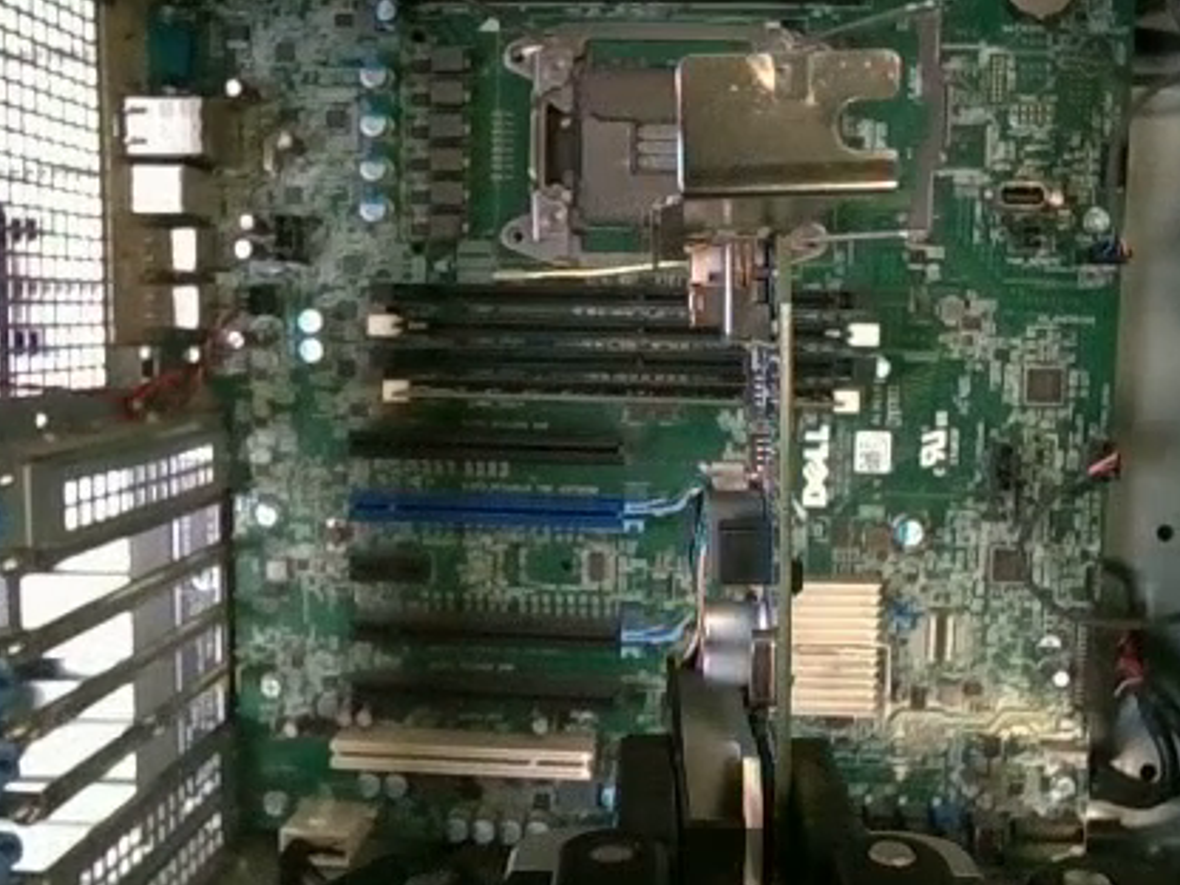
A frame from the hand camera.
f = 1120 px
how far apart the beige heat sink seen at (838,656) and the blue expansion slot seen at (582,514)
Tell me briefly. 3.7 inches
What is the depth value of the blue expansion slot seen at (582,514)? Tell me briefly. Estimated at 13.9 inches.
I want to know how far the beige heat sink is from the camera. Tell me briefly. Maybe 14.0 inches.
